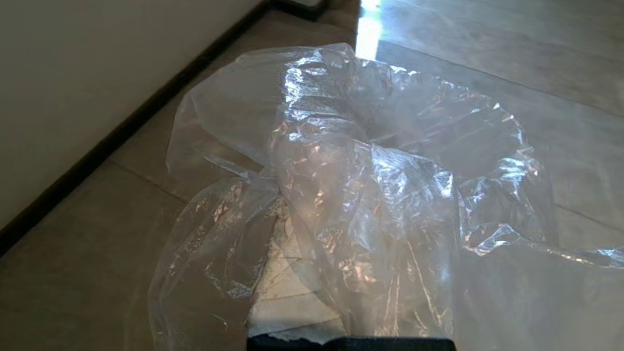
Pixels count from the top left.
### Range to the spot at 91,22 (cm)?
It's about 78.9 centimeters away.

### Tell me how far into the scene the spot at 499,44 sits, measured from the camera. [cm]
123.1 centimeters or so.

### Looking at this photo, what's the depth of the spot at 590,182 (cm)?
91.8 centimeters or so.

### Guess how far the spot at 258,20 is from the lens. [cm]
About 130.6 centimeters.

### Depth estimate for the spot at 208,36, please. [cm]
Estimated at 113.2 centimeters.

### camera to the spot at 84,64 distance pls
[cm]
The camera is 81.3 centimeters from the spot at 84,64.

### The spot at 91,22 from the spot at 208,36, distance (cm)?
It comes to 38.6 centimeters.

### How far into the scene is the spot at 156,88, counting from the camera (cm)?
Estimated at 102.5 centimeters.

